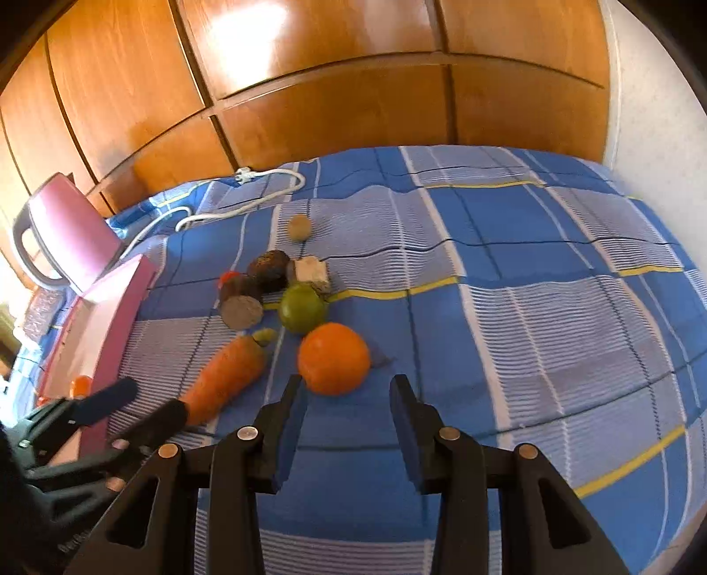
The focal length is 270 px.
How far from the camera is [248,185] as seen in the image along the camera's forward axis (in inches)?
15.16

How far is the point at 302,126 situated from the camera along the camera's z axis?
0.369m

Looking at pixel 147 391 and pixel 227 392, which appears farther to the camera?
pixel 147 391

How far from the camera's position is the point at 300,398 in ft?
0.346

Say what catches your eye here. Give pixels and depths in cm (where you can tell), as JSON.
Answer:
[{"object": "orange", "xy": [334, 358], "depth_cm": 13.7}, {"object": "small yellowish fruit", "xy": [299, 227], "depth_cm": 25.3}, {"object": "pink kettle", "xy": [73, 234]}]

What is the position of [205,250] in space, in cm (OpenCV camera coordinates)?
(-17.0, -7.0, 28.9)

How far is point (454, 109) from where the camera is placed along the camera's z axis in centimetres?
33.0

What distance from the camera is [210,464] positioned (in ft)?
0.213

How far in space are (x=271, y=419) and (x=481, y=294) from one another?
158mm

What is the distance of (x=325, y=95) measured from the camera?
1.078 feet

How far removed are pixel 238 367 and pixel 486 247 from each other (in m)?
0.211

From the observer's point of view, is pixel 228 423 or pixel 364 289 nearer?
pixel 228 423

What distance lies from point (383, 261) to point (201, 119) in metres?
0.432

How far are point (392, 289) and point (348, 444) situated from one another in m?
0.112

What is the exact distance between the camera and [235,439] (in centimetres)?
7.1

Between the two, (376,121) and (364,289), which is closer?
(364,289)

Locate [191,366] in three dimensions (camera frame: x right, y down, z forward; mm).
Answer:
(-124, 45, 188)

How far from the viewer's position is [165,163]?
1.287ft
